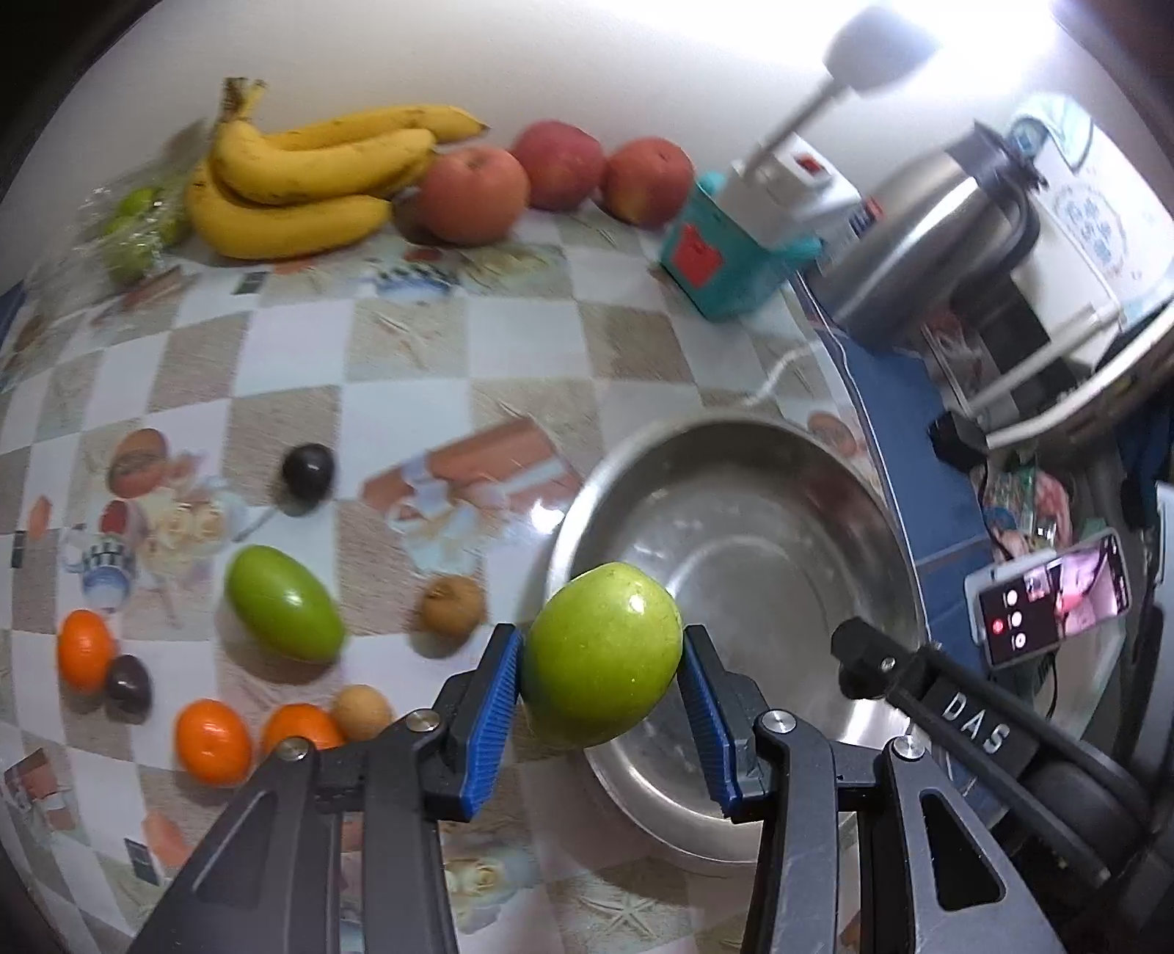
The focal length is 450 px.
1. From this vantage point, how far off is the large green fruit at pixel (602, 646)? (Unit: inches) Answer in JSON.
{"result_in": 3.8}
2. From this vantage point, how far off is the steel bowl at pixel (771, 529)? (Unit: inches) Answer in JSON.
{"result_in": 9.8}
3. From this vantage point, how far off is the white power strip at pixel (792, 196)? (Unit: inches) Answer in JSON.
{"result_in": 6.9}
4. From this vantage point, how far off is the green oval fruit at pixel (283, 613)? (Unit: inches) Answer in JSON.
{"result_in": 5.3}
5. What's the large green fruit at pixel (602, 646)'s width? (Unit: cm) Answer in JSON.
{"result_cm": 3.6}
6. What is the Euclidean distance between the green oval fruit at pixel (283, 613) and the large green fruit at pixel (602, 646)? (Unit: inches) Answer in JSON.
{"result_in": 4.8}
